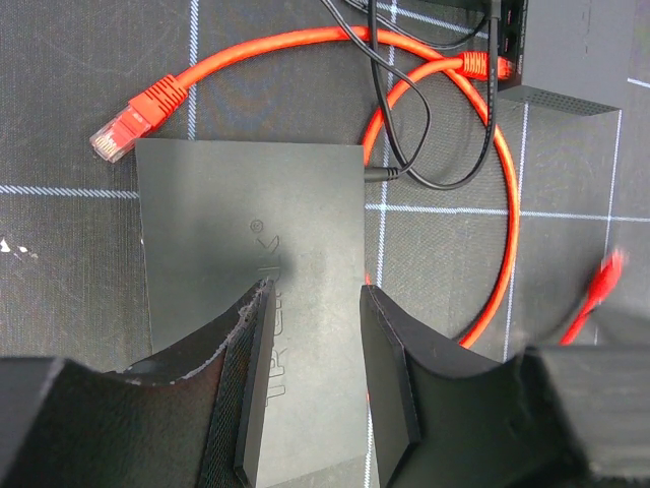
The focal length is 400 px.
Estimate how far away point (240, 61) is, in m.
0.18
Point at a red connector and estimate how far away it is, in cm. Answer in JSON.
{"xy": [147, 111], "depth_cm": 16.1}
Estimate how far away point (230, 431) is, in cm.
7.8
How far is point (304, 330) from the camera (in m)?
0.18
